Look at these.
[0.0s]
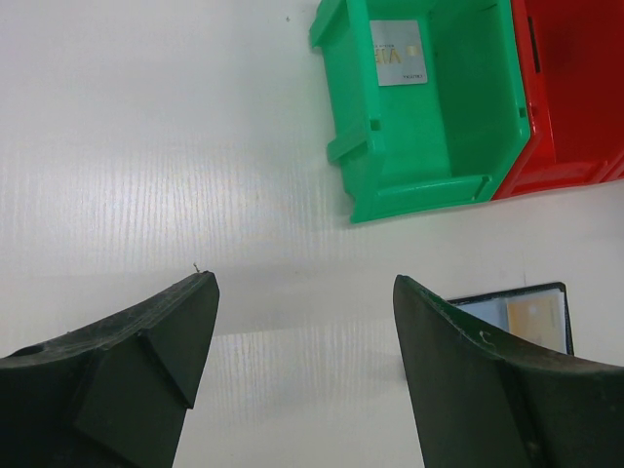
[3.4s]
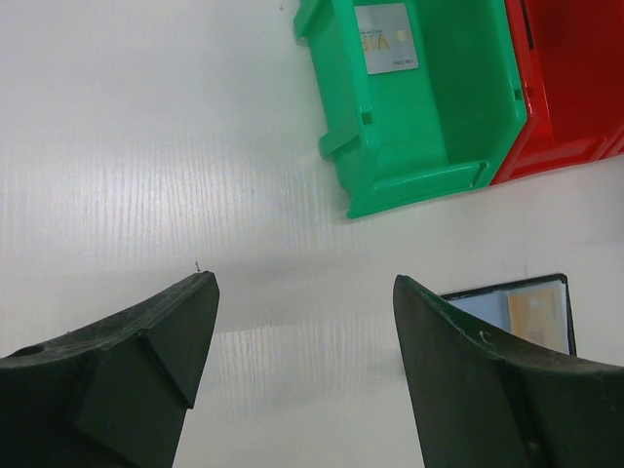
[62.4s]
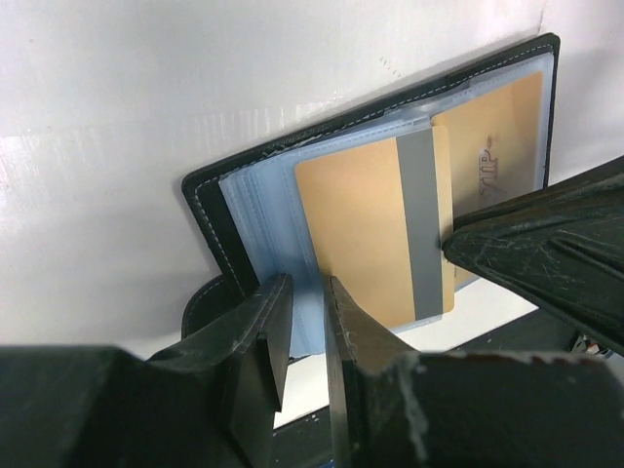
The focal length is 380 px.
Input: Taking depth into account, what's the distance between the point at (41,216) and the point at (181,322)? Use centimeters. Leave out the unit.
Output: 6.0
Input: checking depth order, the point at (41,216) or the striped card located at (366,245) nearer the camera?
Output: point at (41,216)
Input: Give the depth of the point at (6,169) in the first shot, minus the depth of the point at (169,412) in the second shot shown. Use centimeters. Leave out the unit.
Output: 13.5
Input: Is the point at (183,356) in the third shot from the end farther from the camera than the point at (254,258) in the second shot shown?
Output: nope
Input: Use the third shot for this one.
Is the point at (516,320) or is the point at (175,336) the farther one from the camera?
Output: point at (516,320)
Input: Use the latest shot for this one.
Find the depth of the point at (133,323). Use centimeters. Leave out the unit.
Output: 13.4
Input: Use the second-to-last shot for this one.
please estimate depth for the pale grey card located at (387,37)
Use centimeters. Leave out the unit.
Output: 30.4
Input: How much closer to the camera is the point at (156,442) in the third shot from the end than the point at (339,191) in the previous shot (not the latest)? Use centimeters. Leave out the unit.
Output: 20.1
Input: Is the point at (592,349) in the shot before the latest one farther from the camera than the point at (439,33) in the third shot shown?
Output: yep
